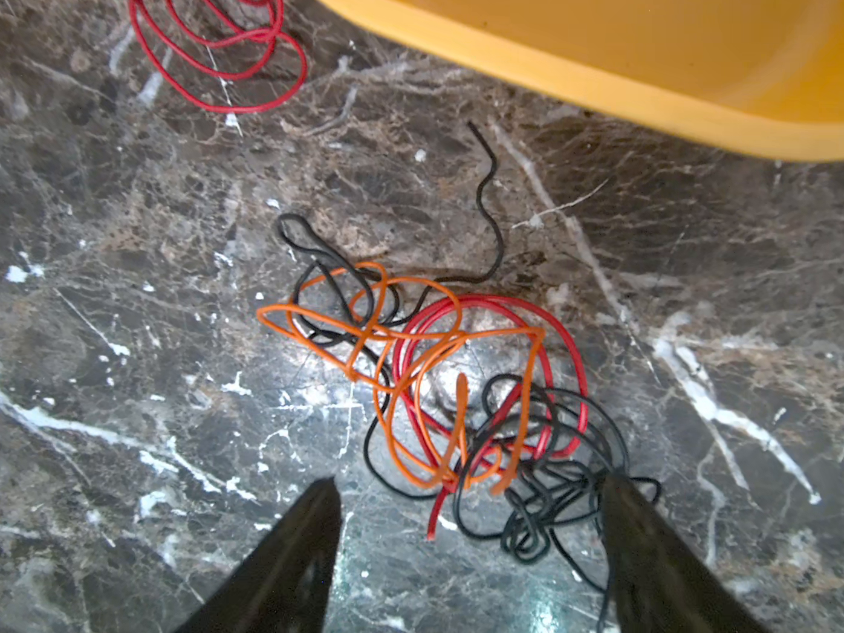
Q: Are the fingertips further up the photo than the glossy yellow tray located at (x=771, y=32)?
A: No.
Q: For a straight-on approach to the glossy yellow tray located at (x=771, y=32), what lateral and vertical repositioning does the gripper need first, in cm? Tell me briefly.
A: Slide 8.9 cm to the right and 9.2 cm up.
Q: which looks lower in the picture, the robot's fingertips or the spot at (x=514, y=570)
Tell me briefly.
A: The spot at (x=514, y=570) is lower in the picture.
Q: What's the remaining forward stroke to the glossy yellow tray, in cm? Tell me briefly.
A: It's 7.2 cm.
